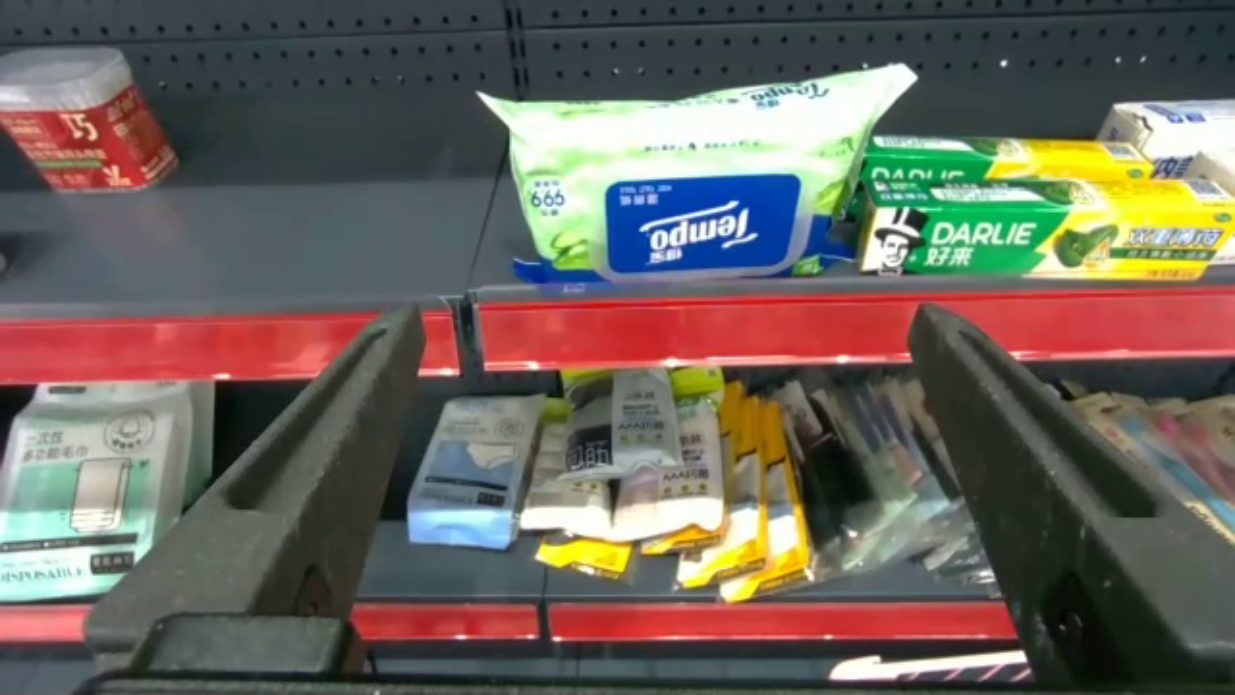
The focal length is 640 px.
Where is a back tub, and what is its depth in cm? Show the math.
Location: (85, 116)
Edge pixels: (86, 49), (90, 190)
Apparent size = sqrt((90 - 86)^2 + (190 - 49)^2) = 141 px
Physical size ≈ 9.8 cm
Depth = focal length * physical size / apparent size = 640 * 9.8 / 141 = 44.5 cm
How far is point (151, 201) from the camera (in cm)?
46.6
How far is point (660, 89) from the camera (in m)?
0.58
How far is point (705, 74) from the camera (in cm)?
57.5
